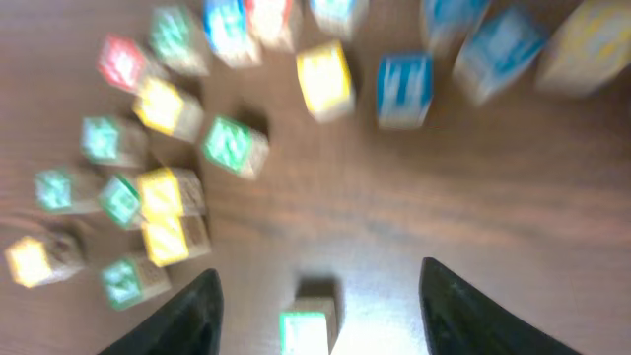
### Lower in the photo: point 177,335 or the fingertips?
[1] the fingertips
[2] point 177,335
2

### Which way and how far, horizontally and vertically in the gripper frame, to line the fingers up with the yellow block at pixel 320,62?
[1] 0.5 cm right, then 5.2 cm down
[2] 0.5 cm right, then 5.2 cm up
2

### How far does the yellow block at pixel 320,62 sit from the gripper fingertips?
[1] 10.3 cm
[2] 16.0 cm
2

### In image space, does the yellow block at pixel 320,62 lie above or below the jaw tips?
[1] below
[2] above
2

